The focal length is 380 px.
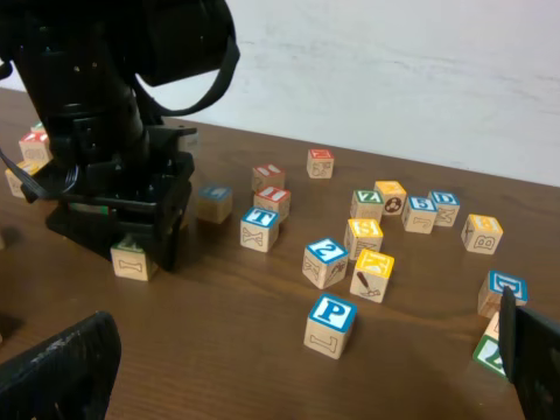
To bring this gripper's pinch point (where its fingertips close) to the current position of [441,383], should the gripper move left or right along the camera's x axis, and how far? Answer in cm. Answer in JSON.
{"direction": "right", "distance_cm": 11.0}

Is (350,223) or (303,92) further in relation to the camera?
(303,92)

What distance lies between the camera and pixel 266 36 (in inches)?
21.98

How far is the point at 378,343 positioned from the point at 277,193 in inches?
7.48

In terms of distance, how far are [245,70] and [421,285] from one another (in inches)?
16.54

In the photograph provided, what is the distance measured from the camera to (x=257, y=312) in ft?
1.031

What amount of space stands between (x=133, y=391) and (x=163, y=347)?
1.43 inches

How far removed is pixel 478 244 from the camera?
0.394 meters

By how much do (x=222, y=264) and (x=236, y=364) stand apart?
10.8cm

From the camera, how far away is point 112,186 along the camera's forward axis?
262 mm

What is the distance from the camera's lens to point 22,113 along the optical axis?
63.6 centimetres

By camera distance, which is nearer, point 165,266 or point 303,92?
point 165,266

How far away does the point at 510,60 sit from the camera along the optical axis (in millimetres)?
489

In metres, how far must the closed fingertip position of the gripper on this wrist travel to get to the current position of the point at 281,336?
0.210

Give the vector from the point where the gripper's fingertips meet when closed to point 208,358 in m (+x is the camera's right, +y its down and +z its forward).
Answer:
(-0.058, 0.072, 0.181)

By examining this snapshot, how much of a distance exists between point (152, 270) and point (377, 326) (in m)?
0.200

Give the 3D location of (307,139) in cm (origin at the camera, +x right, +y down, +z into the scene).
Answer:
(4.6, -11.7, 62.4)

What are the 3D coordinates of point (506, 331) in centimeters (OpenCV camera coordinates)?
(5.7, 3.1, 9.0)

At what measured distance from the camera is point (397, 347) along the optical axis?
29.0 cm

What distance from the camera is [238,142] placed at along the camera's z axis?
0.599 m

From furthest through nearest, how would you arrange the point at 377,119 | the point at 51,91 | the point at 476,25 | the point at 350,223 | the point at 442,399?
the point at 377,119
the point at 476,25
the point at 350,223
the point at 442,399
the point at 51,91

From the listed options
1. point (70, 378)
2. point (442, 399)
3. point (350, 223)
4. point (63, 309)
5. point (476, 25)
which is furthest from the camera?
point (476, 25)

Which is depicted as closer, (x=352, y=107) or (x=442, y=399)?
(x=442, y=399)

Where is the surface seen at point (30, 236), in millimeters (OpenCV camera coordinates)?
(-240, 25, 381)

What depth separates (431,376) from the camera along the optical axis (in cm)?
26.9

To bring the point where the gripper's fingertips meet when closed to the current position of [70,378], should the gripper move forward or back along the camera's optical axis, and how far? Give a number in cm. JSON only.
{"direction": "back", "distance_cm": 1.8}

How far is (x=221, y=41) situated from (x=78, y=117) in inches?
4.05
